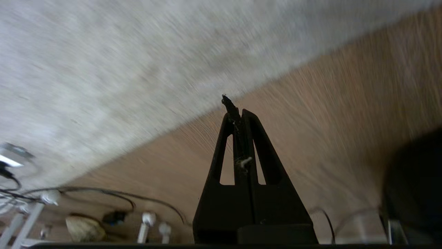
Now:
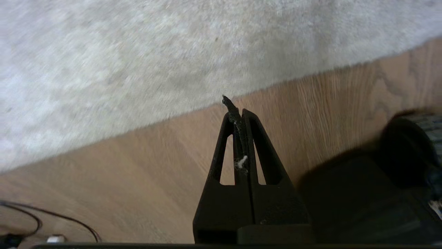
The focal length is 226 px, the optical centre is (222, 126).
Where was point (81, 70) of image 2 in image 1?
[114, 74]
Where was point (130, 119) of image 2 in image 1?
[177, 113]
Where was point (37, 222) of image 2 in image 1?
[131, 203]
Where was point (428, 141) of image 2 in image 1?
out of view
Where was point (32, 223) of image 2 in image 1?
[128, 203]
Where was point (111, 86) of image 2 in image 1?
[148, 84]
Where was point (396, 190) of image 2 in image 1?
out of view
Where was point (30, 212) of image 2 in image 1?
[124, 196]
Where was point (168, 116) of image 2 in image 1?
[216, 104]
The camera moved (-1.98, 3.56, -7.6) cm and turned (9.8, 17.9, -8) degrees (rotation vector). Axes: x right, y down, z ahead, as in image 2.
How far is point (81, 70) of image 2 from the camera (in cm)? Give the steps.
Match in image 1: (114, 74)
Lens distortion: small
With the camera's turn undone = (114, 74) rotated by (-9.8, -17.9, 8) degrees = (23, 84)
Parallax in x = 23 - 81 = -58 px
Pixels from centre = 23 - 222 = -199 px
Depth = (focal length × move right - pixels from centre × move ahead) / parallax = (226 × (-1.98) - (-199) × (-7.6)) / (-58) = (-447.48 - 1512.4) / (-58) = -1959.88 / (-58) = 33.8 cm
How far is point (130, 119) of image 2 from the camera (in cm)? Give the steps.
Match in image 1: (177, 113)
Lens distortion: small
With the camera's turn undone = (177, 113) rotated by (-9.8, -17.9, 8) degrees = (96, 140)
Parallax in x = 96 - 130 = -34 px
Pixels from centre = 96 - 222 = -126 px
Depth = (focal length × move right - pixels from centre × move ahead) / parallax = (226 × (-1.98) - (-126) × (-7.6)) / (-34) = (-447.48 - 957.6) / (-34) = -1405.08 / (-34) = 41.3 cm
